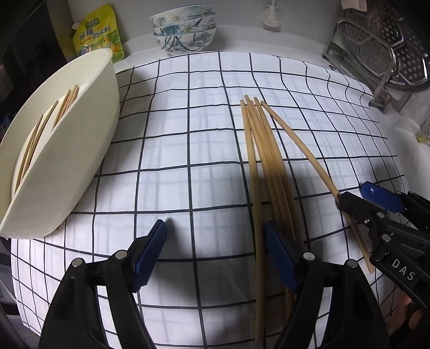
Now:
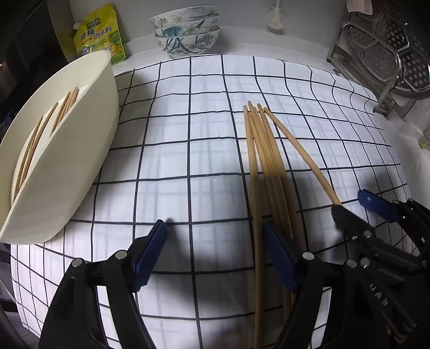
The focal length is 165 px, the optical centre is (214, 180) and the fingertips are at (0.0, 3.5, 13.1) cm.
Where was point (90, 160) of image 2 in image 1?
[92, 152]
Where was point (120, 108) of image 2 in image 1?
[120, 104]
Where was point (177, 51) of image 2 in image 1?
[175, 49]
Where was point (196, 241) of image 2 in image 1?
[197, 227]
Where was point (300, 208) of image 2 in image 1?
[298, 195]
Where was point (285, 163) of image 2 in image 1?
[282, 152]
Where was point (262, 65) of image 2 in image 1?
[259, 61]
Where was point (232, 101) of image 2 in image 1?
[230, 95]
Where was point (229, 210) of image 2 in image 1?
[229, 197]
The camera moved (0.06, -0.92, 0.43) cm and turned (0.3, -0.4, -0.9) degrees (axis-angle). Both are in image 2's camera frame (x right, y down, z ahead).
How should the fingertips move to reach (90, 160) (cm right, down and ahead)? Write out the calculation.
Match in image 1: (92, 152)
Lens distortion: too large to triangulate
Depth ≈ 11.2 cm
Right of the camera ≈ -10.8 cm
Down from the camera ≈ -1.7 cm
From the fingertips = (right, down, depth) - fingertips = (-10.8, -1.7, 11.2) - (0.0, 3.5, 13.1) = (-10.8, -5.2, -1.9) cm
Between the fingers? no
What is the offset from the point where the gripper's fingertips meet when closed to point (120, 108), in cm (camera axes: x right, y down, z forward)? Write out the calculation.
Match in image 1: (120, 104)
Lens distortion: too large to triangulate
Depth ≈ 18.2 cm
Right of the camera ≈ -12.9 cm
Down from the camera ≈ -9.7 cm
From the fingertips = (right, down, depth) - fingertips = (-12.9, -9.7, 18.2) - (0.0, 3.5, 13.1) = (-12.9, -13.2, 5.1) cm
Between the fingers? no
